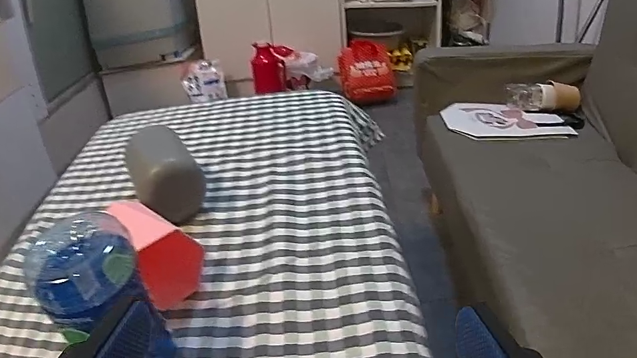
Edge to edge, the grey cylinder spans 6 centimeters.
